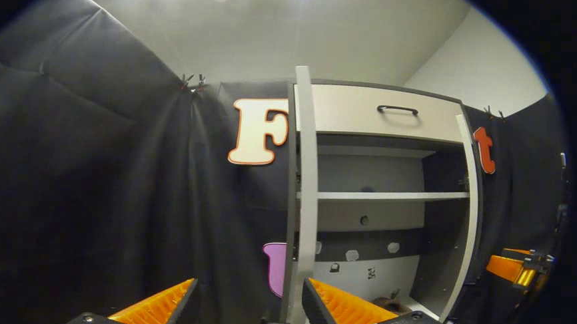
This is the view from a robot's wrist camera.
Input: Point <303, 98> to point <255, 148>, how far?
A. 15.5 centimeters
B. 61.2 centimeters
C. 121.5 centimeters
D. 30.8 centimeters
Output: B
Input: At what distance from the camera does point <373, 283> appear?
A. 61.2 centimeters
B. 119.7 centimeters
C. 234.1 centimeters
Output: A
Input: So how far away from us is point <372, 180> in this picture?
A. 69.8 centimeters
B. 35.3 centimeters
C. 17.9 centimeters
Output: A
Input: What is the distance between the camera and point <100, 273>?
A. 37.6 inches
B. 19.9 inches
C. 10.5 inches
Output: C
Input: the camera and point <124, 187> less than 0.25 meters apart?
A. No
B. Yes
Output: A
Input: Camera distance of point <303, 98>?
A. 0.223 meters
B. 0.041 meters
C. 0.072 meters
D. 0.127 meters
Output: A
